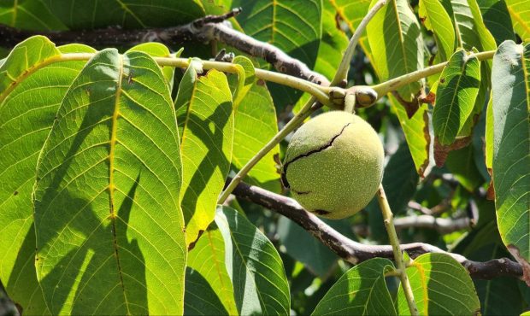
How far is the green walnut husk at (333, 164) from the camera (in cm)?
48.0
